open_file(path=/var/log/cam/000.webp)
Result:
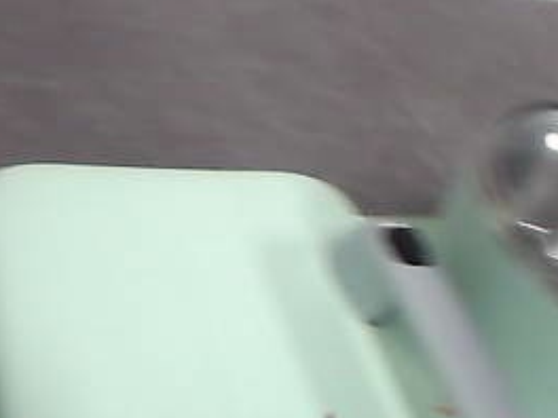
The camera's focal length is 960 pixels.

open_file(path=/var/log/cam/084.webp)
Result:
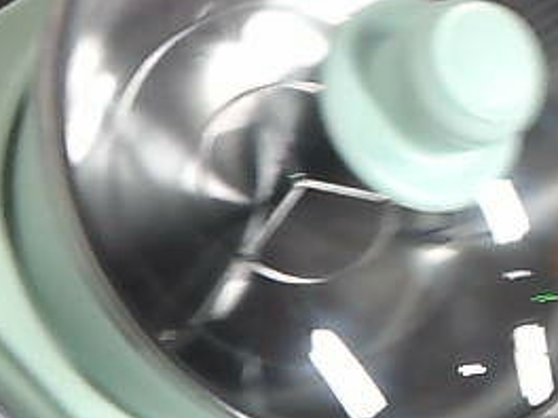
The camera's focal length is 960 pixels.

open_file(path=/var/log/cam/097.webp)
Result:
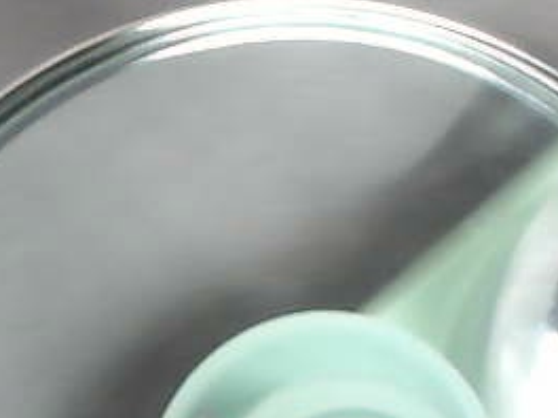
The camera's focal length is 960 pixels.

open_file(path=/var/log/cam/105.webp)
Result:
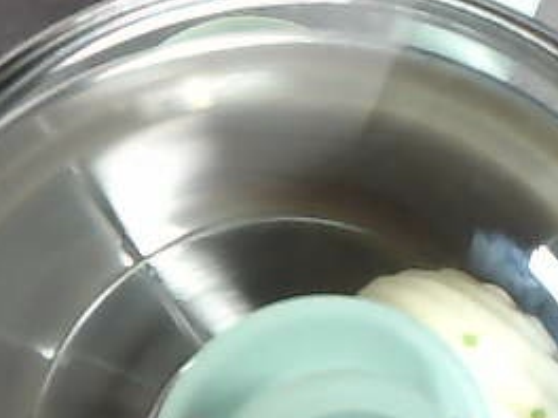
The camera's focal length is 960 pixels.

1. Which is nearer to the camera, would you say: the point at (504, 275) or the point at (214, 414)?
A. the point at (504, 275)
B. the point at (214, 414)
B.
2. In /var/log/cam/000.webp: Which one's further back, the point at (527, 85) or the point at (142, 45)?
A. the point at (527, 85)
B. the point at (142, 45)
A.
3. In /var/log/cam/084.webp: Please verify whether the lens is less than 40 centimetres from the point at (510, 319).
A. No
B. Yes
B.
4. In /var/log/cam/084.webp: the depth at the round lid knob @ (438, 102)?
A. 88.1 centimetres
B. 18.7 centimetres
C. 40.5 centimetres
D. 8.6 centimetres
B.
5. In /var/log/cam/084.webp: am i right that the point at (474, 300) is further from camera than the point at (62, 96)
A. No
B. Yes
B.
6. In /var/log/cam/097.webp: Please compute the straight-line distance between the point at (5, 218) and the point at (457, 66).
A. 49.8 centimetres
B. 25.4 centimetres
B.
